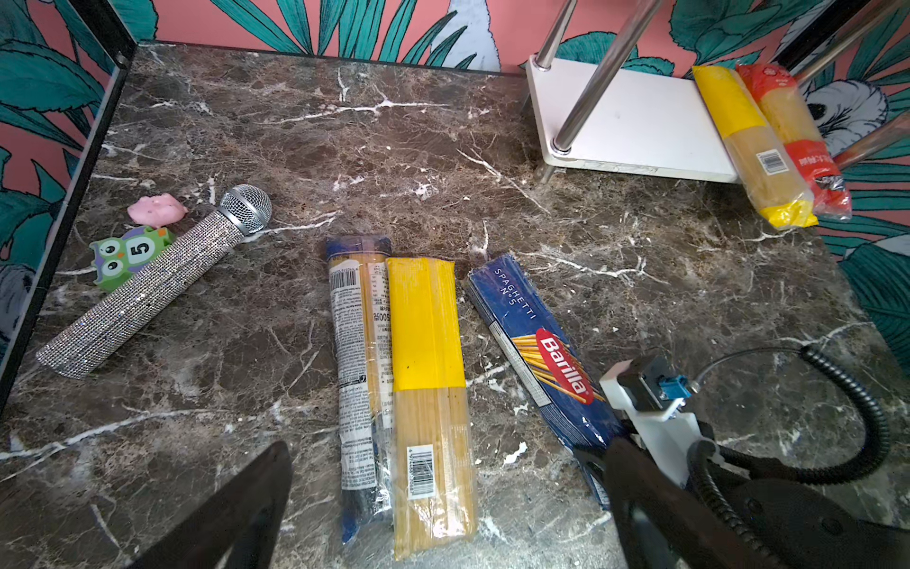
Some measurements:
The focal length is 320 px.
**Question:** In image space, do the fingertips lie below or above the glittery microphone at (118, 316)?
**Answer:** Below.

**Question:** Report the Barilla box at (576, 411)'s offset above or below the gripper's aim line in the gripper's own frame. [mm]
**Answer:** 175 mm down.

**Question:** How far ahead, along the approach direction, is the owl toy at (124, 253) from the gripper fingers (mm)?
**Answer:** 252 mm.

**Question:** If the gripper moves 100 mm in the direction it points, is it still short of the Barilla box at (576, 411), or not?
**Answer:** Yes.

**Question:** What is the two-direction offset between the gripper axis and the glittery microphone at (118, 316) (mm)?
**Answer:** 300 mm left; 78 mm down.

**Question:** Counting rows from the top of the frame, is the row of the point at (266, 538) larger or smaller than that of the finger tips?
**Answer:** Larger.

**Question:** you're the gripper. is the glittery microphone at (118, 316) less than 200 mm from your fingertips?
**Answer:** No.

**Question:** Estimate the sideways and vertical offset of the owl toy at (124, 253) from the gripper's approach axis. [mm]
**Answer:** 334 mm left; 44 mm down.

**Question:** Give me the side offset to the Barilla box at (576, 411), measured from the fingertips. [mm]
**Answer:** 136 mm right.

